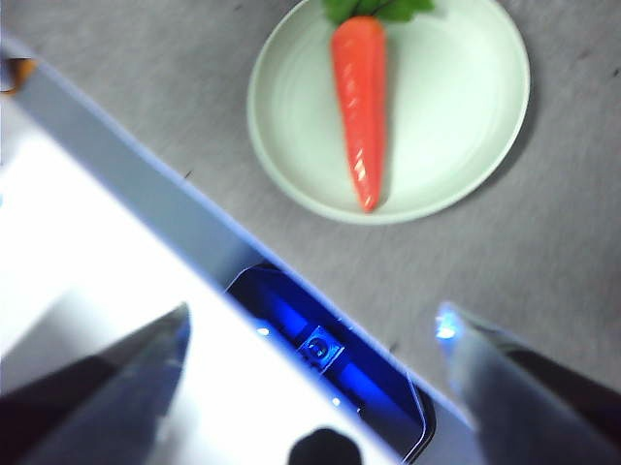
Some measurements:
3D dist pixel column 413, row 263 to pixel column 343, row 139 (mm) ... 109
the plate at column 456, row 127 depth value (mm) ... 320
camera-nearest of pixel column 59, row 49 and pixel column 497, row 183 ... pixel column 497, row 183
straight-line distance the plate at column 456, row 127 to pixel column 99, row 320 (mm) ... 323
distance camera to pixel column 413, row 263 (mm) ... 315
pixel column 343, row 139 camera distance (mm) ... 341
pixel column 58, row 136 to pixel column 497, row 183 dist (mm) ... 394
